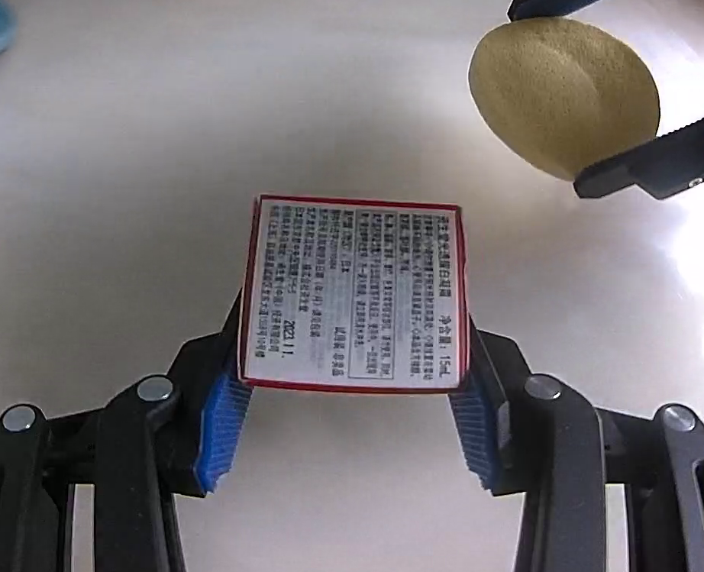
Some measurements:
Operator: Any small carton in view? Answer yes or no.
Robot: Yes.
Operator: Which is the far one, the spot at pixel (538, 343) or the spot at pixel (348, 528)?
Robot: spot at pixel (538, 343)
